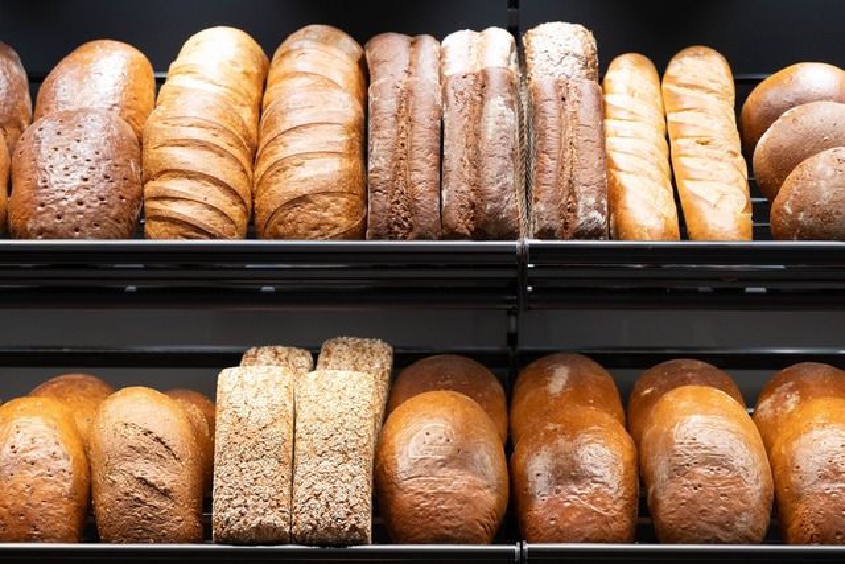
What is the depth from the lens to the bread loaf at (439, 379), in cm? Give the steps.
Edges: (392, 386), (508, 415)
True span parallel to the image plane ≈ 24.7 cm
Span in pixels = √((508 - 392)² + (415 - 386)²) = 120 px
Focal length ≈ 1140 px
Distance = focal length · true span / span in pixels = 1140 · 24.7 / 120 = 234.7 cm
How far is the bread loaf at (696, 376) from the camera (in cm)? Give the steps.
Edges: (627, 425), (736, 384)
True span parallel to the image plane ≈ 24.1 cm
Span in pixels = √((736 - 627)² + (425 - 384)²) = 116 px
Distance = focal length · true span / span in pixels = 1140 · 24.1 / 116 = 236.8 cm
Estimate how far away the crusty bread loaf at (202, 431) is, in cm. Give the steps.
Edges: (169, 390), (210, 491)
True span parallel to the image plane ≈ 21.5 cm
Span in pixels = √((210 - 169)² + (491 - 390)²) = 109 px
Distance = focal length · true span / span in pixels = 1140 · 21.5 / 109 = 224.9 cm
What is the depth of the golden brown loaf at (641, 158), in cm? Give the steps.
Edges: (632, 52), (645, 241)
True span parallel to the image plane ≈ 37.8 cm
Span in pixels = √((645 - 632)² + (241 - 52)²) = 189 px
Distance = focal length · true span / span in pixels = 1140 · 37.8 / 189 = 228.0 cm
